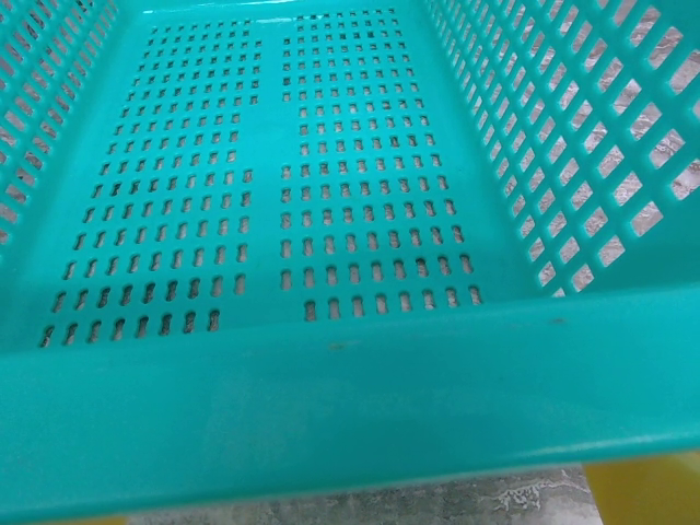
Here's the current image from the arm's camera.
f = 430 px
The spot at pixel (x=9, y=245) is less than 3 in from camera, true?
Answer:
no
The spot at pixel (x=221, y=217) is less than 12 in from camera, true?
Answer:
yes
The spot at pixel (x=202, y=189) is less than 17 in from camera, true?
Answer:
yes
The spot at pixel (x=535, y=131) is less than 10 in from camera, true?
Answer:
yes
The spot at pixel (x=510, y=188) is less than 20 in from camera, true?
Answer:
yes
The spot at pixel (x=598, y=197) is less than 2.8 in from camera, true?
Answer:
no
